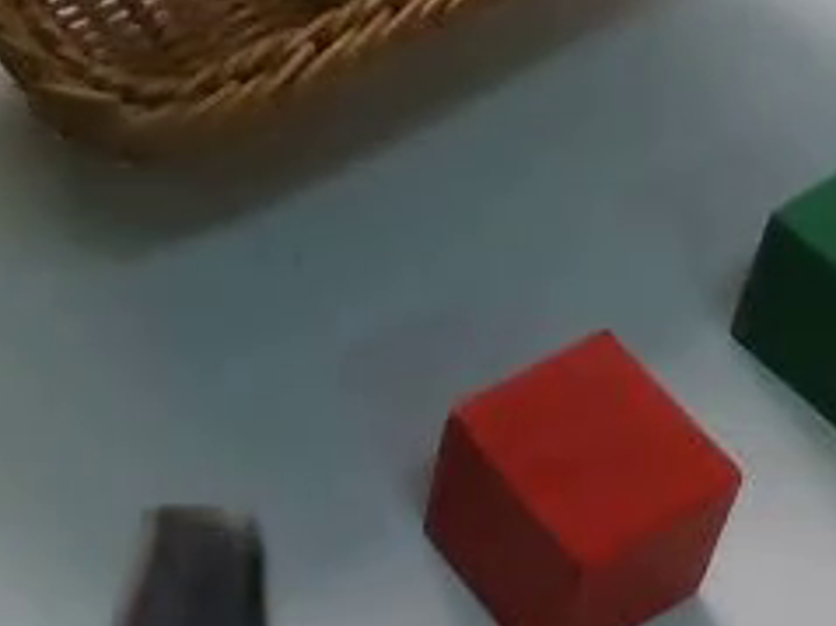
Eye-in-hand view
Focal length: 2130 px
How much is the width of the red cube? The red cube: about 0.068 meters.
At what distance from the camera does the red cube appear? That's 0.483 meters.
